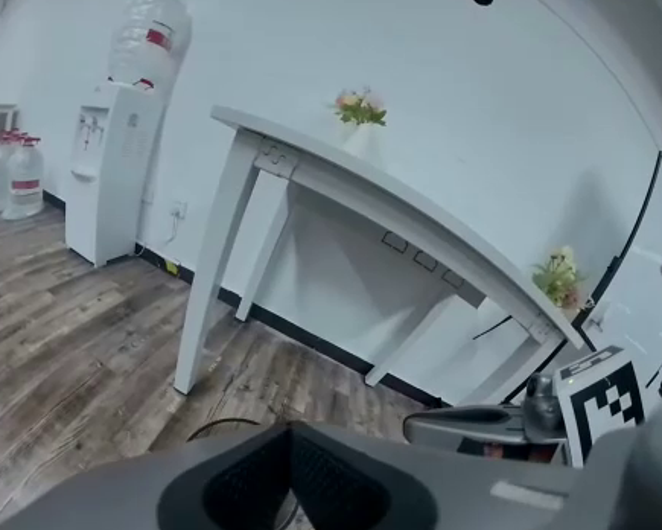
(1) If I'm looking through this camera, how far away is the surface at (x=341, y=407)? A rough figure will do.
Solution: The camera is 86 cm from the surface at (x=341, y=407).
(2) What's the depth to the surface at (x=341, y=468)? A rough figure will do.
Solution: Depth: 6 cm.
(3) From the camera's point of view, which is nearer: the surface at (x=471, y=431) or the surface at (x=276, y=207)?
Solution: Going with the surface at (x=471, y=431).
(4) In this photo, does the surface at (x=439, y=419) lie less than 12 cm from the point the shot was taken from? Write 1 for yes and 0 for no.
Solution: 0
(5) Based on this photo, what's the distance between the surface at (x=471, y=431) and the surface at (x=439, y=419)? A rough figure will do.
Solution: Looks like 3 cm.
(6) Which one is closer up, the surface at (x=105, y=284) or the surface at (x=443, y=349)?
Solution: The surface at (x=105, y=284) is closer.
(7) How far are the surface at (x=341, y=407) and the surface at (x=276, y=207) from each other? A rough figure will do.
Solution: Just about 90 cm.
